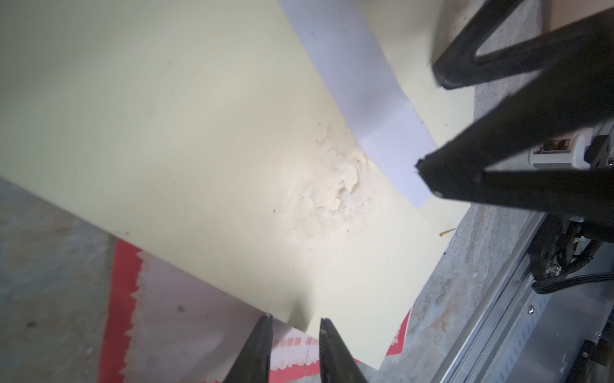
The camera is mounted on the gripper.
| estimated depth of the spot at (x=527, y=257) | 0.236 m |
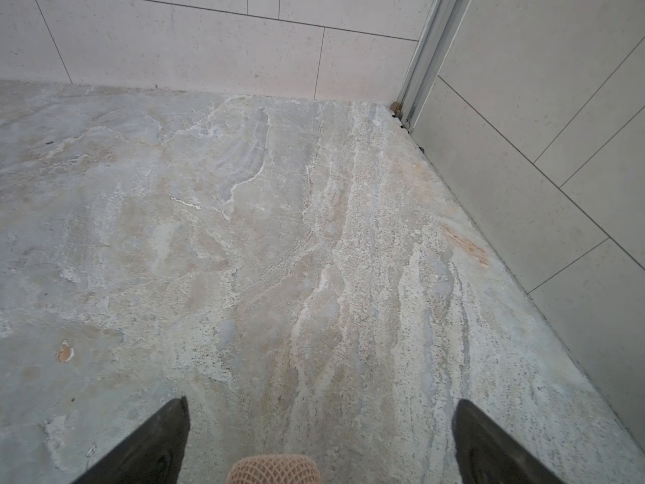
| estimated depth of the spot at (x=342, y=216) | 0.261 m |
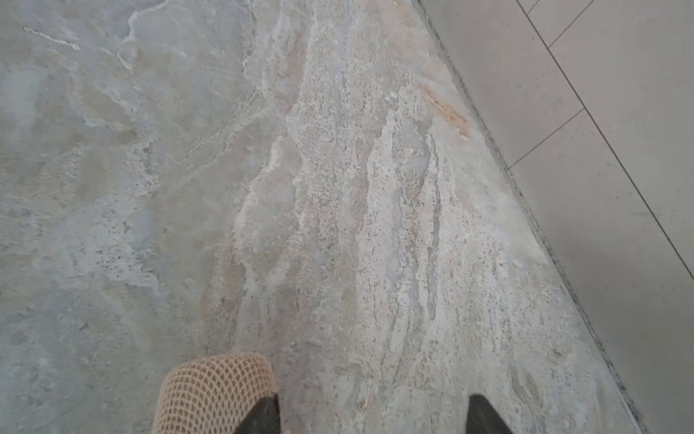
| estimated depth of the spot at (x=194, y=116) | 0.217 m |
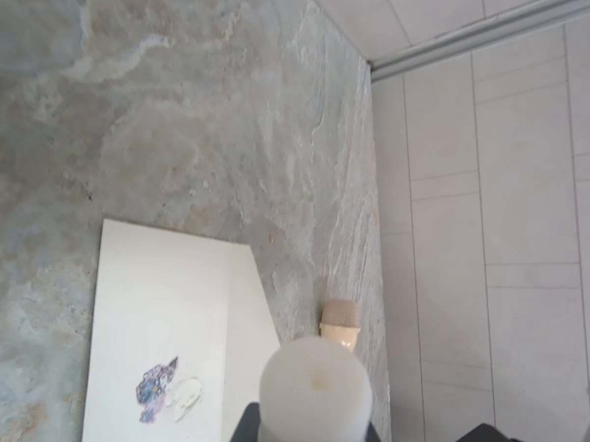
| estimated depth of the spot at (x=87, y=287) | 0.193 m |
